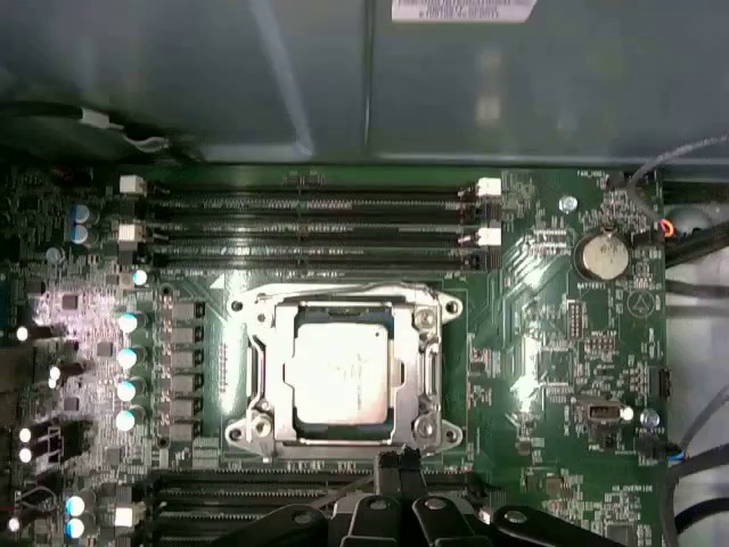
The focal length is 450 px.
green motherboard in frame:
Yes.
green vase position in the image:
Not in the image.
